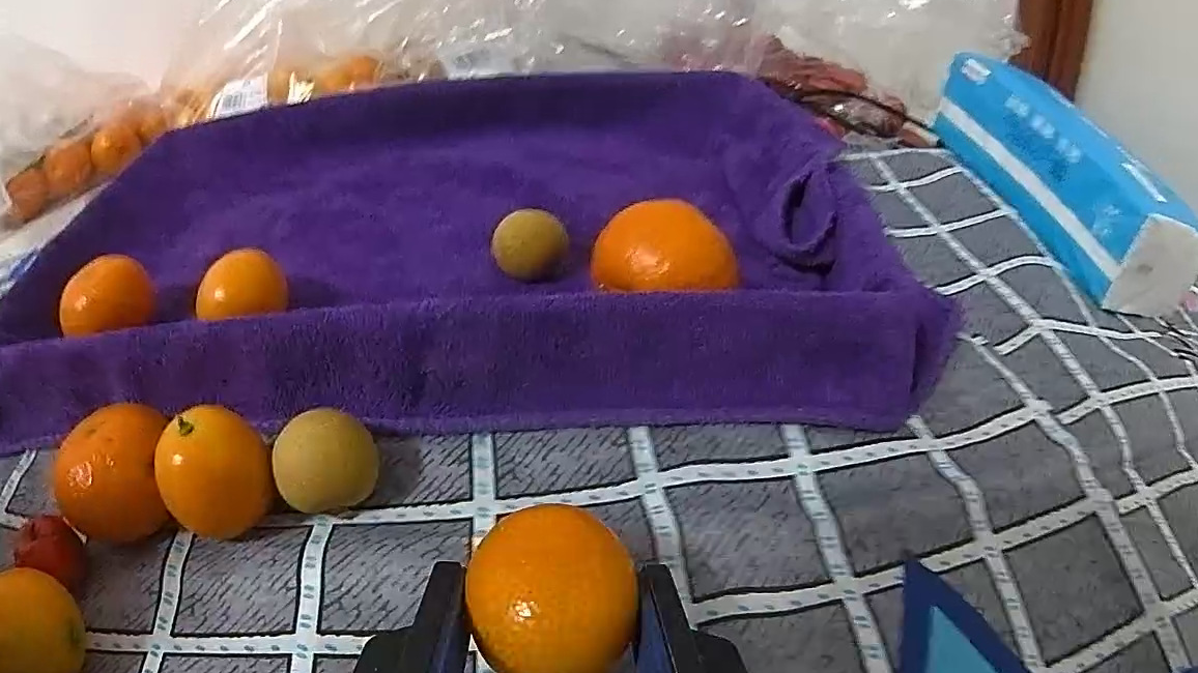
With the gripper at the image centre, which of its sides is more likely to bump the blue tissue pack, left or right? right
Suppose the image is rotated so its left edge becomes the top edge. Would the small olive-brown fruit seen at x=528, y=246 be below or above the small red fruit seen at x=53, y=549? below
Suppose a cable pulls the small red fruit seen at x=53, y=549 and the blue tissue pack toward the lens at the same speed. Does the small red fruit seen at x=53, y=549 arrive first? yes
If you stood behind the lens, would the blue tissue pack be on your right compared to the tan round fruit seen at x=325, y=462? yes
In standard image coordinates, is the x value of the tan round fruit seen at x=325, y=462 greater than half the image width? no
